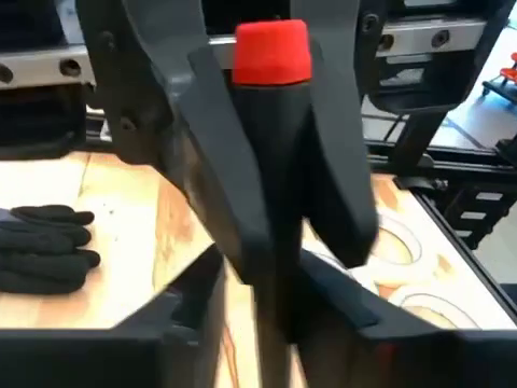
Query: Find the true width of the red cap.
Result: 1.3 cm.
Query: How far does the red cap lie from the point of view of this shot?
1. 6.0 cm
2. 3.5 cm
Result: 1
